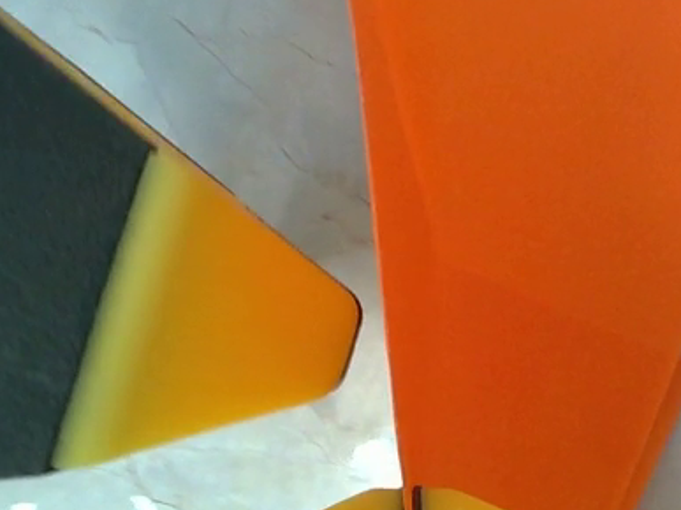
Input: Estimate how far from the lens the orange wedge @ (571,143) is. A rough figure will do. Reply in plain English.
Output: Depth: 117 millimeters.
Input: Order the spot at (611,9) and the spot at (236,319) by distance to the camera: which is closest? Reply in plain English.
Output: The spot at (236,319), I think.
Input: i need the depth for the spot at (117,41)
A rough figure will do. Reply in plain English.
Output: The depth is 211 millimeters.
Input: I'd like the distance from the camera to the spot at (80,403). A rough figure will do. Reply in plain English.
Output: 74 millimeters from the camera.
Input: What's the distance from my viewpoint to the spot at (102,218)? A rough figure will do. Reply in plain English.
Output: Looks like 74 millimeters.
